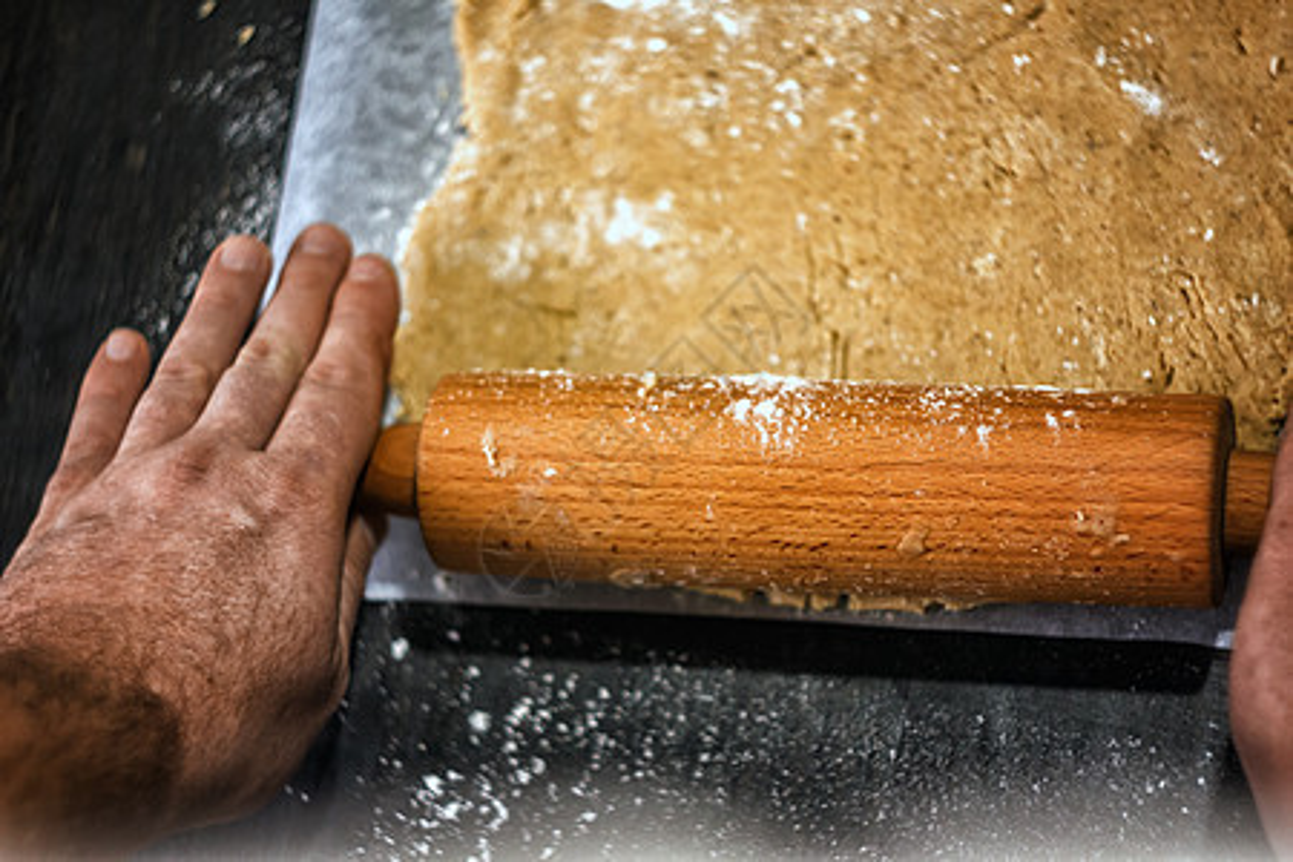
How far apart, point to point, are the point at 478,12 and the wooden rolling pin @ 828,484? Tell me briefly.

Straight line: 23 centimetres.

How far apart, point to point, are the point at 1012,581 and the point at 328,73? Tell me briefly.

Straight line: 33 centimetres.

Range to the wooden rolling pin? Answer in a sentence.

The depth is 55 centimetres.

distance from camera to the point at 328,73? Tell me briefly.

About 68 centimetres.

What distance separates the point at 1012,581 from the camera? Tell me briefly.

Maybe 56 centimetres.

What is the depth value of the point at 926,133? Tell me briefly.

Close to 61 centimetres.

